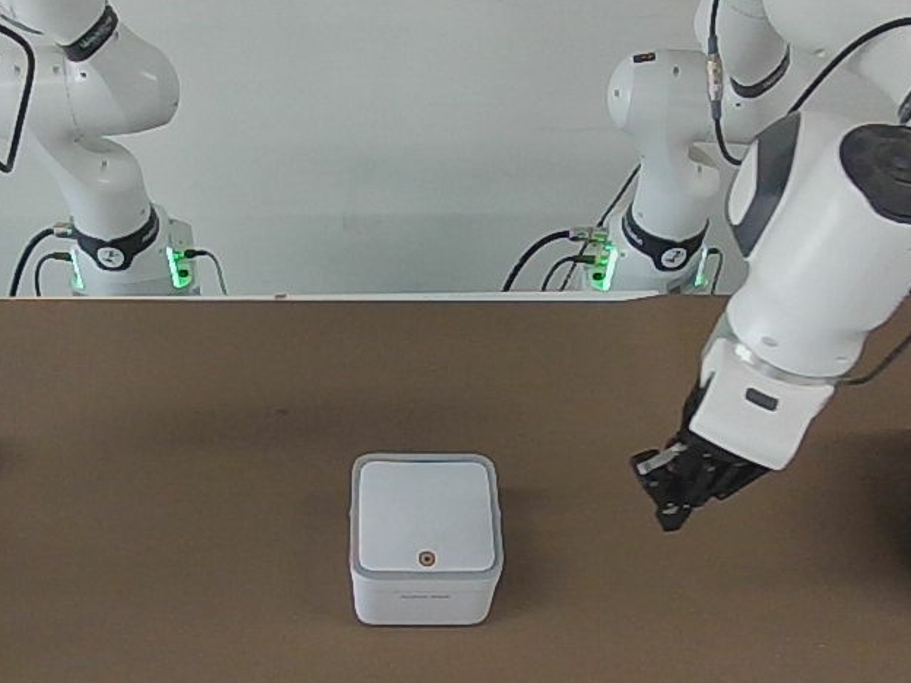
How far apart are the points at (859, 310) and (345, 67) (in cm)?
134.0
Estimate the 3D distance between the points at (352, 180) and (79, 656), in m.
1.24
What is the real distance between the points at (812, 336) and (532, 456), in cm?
55.4
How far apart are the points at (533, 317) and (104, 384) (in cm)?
57.6
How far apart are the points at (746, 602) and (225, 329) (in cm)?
73.5
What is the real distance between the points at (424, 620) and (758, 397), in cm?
47.1
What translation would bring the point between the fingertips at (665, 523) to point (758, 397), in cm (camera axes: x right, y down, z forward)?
-0.1, -9.2, -20.5
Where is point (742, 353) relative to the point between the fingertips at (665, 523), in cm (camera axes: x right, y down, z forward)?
-0.7, -12.1, -19.4
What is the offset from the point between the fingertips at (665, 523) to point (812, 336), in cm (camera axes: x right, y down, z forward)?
2.3, -12.7, -22.9
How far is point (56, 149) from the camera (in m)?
1.14
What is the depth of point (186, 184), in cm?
183.4
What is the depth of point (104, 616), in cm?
95.1
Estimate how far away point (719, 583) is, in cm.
99.1
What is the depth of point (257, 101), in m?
1.69
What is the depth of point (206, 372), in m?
1.16
